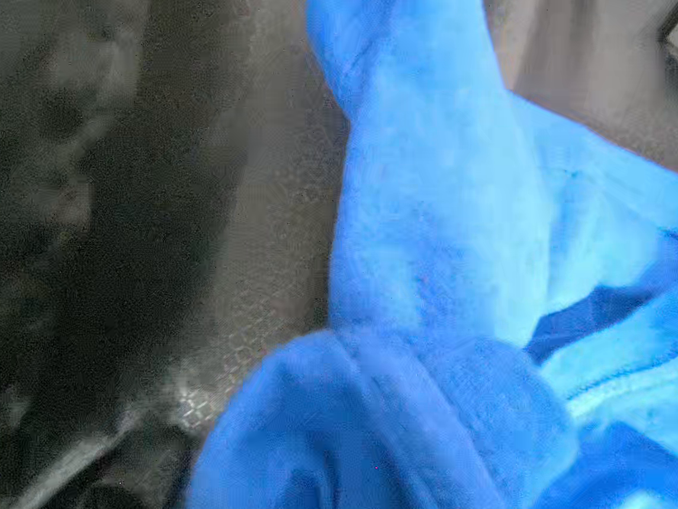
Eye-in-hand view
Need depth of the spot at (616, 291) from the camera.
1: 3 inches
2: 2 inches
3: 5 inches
3

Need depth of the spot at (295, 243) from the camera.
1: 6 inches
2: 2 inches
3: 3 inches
1

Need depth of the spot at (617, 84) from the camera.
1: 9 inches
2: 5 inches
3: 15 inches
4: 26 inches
2

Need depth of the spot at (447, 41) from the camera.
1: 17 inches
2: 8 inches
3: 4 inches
3

